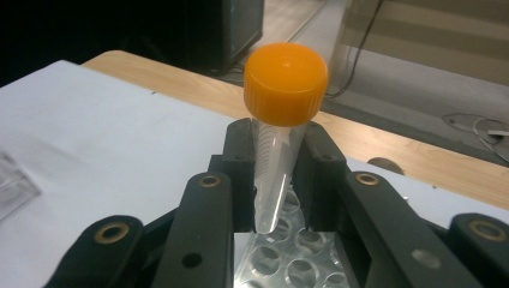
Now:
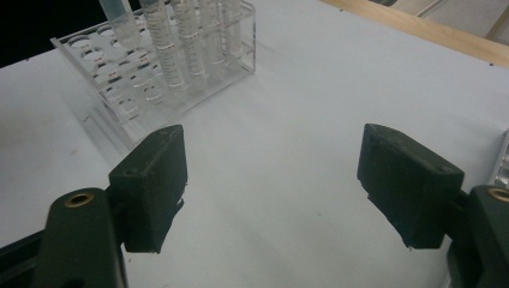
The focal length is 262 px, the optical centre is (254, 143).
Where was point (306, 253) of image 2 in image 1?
out of view
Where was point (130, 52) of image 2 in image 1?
out of view
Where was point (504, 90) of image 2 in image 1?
hidden
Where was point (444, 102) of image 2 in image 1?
hidden
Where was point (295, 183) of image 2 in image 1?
out of view
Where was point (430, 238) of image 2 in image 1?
on the gripper
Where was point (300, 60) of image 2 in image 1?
[99, 163]
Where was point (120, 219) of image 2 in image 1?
on the gripper
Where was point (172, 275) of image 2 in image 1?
out of view
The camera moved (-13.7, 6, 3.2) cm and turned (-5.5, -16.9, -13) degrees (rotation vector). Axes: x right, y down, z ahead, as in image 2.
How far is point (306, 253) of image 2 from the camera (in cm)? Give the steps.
Match in image 1: out of view, so can't triangulate
Depth by eye: about 17.2 cm
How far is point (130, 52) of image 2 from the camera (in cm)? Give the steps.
Match in image 1: out of view, so can't triangulate
Depth by eye: about 20.2 cm
